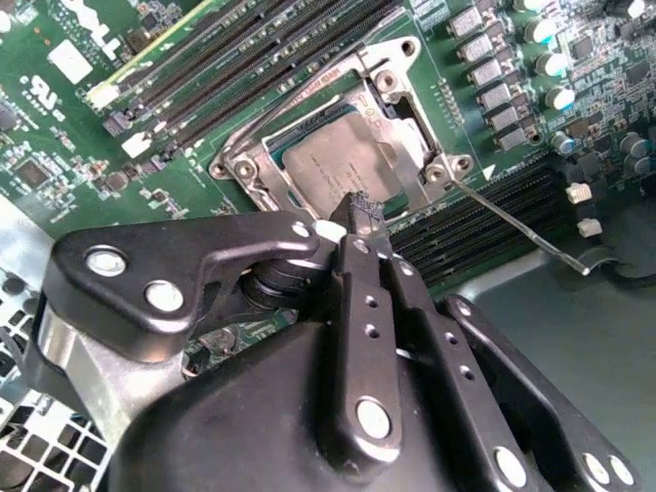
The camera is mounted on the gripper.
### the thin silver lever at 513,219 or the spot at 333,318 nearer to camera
the spot at 333,318

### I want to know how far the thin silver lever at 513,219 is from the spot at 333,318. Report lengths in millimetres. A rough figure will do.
about 92 millimetres

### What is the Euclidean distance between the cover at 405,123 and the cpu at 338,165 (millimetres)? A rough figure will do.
about 33 millimetres

